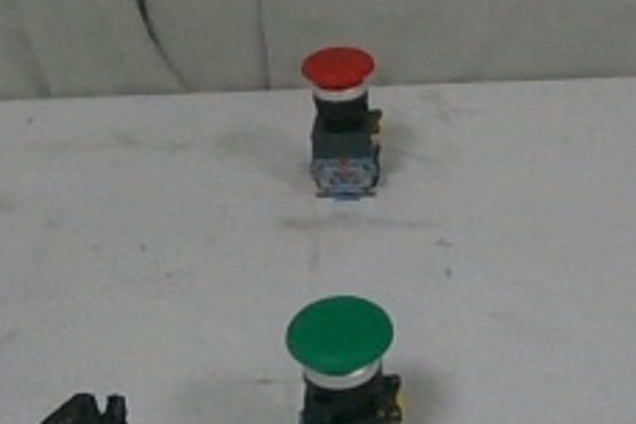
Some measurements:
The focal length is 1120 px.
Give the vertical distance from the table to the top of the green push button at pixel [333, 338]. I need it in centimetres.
around 7.7 centimeters
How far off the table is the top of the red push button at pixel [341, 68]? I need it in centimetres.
around 7.5 centimeters
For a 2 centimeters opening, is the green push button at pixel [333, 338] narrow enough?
no
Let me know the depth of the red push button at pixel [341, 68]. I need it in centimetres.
around 58.1 centimeters
